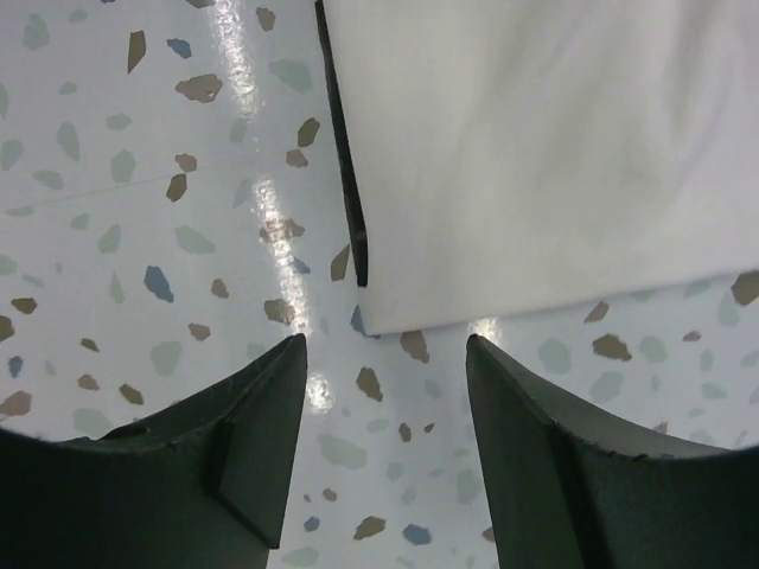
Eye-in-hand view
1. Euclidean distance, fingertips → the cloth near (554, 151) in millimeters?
About 125 mm
